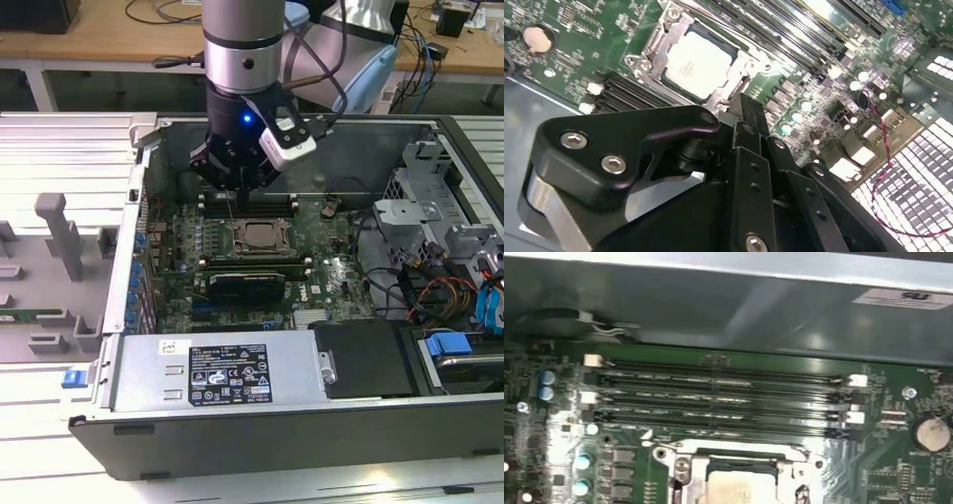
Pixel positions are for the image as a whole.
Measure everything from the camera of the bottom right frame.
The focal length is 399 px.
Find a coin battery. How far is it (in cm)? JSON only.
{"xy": [929, 432], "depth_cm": 23.5}
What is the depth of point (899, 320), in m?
0.15
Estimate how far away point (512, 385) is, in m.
0.23
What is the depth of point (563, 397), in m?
0.23
